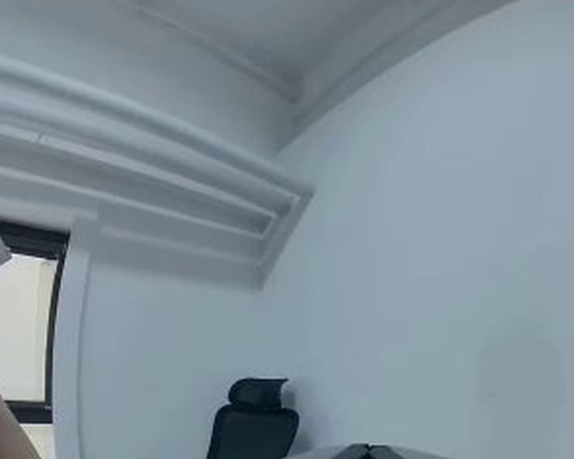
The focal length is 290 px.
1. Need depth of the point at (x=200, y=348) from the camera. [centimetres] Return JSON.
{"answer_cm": 148.5}
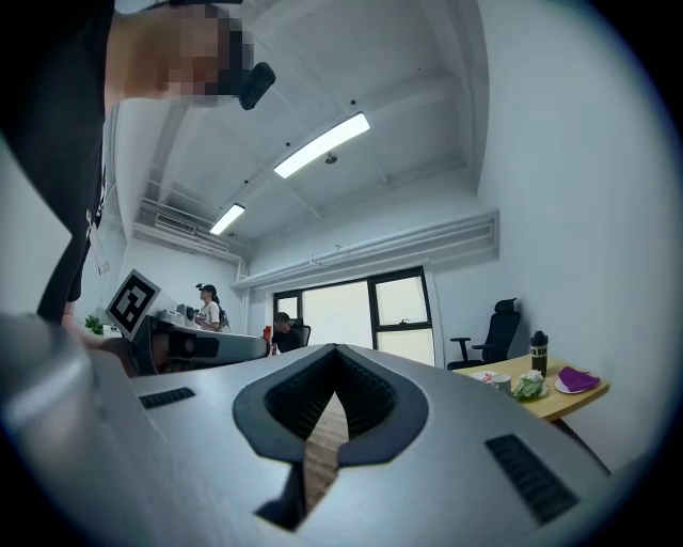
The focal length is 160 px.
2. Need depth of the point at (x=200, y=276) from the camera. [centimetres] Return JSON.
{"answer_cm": 324.3}
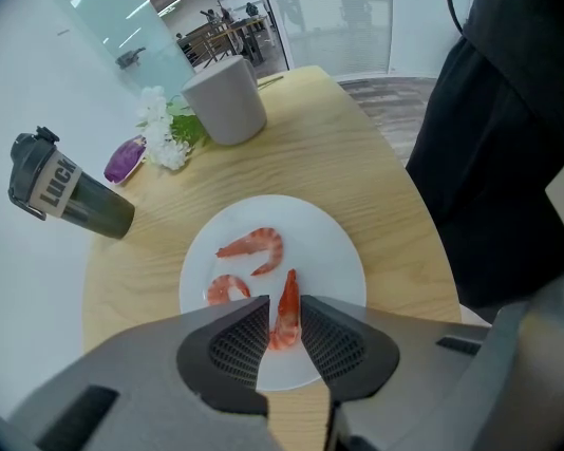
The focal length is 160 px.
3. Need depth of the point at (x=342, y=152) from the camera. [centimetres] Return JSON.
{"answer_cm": 17.2}
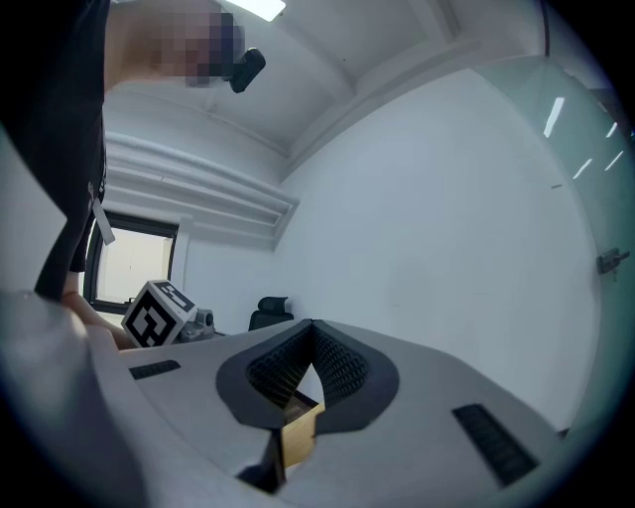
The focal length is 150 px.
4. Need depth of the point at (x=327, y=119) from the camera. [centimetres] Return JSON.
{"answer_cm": 160.3}
